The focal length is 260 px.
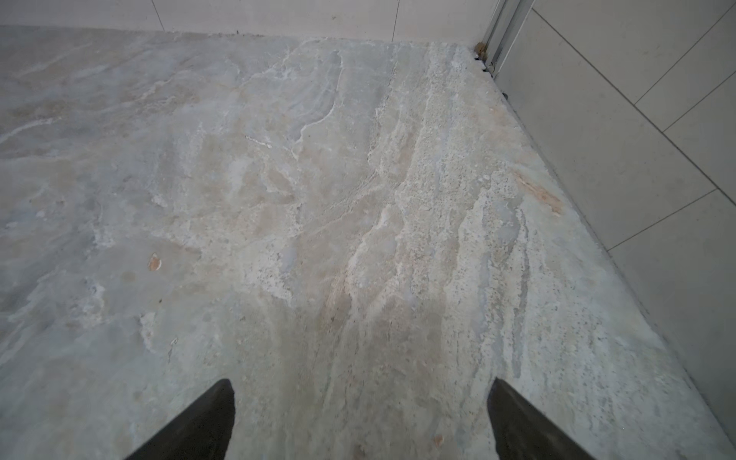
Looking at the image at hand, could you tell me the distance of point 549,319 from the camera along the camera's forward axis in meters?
0.184

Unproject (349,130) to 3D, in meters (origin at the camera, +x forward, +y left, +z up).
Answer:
(0.262, 0.008, 0.107)

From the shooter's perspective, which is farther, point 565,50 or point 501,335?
point 565,50

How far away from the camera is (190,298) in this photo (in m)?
0.165

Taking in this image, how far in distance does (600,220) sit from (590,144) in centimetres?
6.5

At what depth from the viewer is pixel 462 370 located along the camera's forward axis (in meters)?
0.160

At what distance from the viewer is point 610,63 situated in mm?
221

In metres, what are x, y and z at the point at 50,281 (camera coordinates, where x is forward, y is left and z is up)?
(0.161, 0.192, -0.022)

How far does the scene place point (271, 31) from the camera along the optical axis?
1.133 feet

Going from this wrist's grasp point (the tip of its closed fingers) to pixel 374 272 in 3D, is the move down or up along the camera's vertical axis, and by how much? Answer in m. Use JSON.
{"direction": "up", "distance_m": 0.031}

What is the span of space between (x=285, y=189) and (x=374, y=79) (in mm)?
196

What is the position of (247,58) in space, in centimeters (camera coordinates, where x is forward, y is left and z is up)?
(31.5, 13.3, 21.2)

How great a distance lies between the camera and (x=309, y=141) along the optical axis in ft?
0.815

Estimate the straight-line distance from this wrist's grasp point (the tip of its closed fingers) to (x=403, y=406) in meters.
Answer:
0.068

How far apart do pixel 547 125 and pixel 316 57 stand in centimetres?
27.9

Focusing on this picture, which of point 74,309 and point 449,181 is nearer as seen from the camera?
point 74,309

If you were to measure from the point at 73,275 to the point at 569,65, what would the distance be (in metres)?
0.438

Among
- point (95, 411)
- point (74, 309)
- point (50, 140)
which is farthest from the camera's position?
point (50, 140)

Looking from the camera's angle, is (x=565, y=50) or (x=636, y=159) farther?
(x=565, y=50)

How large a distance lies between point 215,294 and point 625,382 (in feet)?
0.897

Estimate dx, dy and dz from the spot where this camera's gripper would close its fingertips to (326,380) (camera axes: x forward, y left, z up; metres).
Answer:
(0.055, 0.018, -0.023)

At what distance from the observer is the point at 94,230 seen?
0.182m

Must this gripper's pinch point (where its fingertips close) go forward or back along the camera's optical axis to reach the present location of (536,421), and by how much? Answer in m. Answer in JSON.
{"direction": "back", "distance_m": 0.024}

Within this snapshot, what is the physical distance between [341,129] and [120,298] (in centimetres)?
21.7

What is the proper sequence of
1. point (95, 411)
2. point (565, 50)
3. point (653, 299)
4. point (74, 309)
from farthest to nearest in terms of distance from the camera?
1. point (565, 50)
2. point (653, 299)
3. point (74, 309)
4. point (95, 411)

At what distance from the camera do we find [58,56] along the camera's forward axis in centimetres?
27.8

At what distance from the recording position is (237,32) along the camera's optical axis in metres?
0.340
